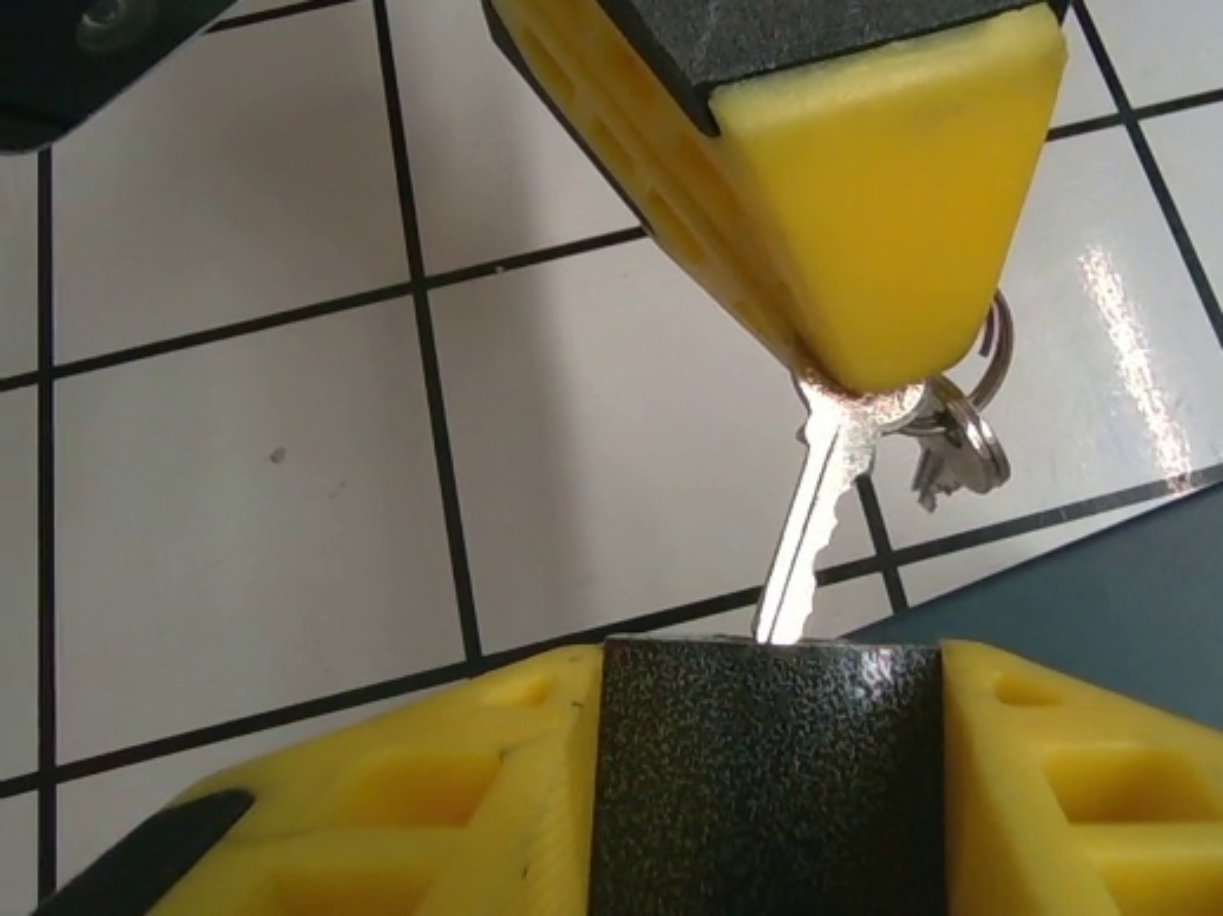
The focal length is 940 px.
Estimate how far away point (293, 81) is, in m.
0.271
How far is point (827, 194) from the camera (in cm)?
8.4
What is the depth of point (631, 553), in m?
0.225
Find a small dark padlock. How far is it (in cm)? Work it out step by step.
Position in the image: (768, 801)
Endpoints: (596, 776), (943, 776)
Apparent span = 943 - 596 = 347 px
Actual span ~ 3.1 cm
Distance = focal length * actual span / apparent span = 940 * 3.1 / 347 = 8.4 cm
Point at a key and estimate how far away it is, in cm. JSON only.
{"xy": [806, 518], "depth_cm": 9.9}
